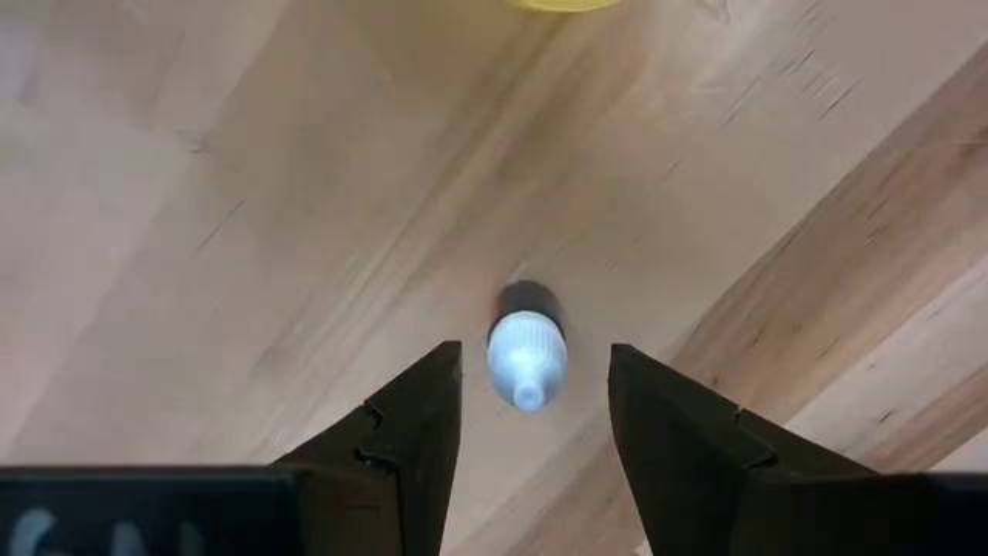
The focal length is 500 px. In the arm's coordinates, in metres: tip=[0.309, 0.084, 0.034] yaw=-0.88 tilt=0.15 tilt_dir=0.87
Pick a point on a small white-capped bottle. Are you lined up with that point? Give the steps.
Small white-capped bottle: at (527, 355)
Spot straight below the gripper: (544, 369)
Gap right in the image ≈ -0.003 m
Gap up in the image ≈ 0.005 m
Image right, in the arm's axes = (cos(yaw), sin(yaw)) = (cos(-0.88), sin(-0.88)) = (0.637, -0.771)
Image up, in the arm's axes = (-sin(yaw), cos(yaw)) = (0.771, 0.637)
Move = gap right · image right + gap up · image up = -0.003 · (0.637, -0.771) + 0.005 · (0.771, 0.637) = (0.002, 0.005) m
New position = tip + move = (0.309, 0.084) + (0.002, 0.005) = (0.311, 0.089) m
Distance to move = √(0.002² + 0.005²) = 0.005 m
Lined up (within 0.02 m)? 0.005 < 0.02, so yes
